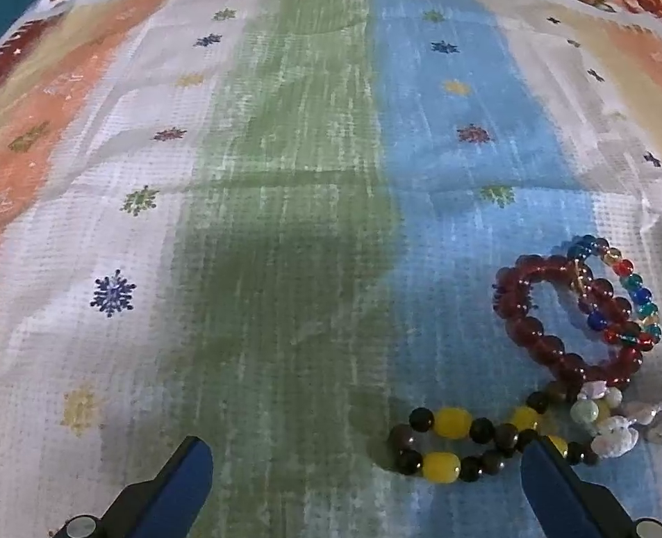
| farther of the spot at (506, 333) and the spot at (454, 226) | The spot at (454, 226). |
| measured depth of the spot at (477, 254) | 19.6 cm. |
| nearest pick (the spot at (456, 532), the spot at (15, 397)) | The spot at (456, 532). |
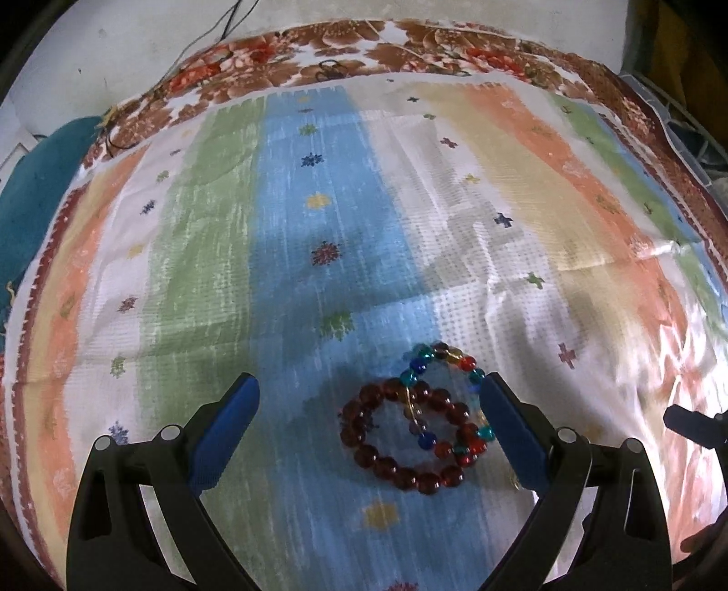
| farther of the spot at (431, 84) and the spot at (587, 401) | The spot at (431, 84). |
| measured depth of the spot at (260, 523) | 11.5 cm. |
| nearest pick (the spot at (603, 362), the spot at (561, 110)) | The spot at (603, 362). |
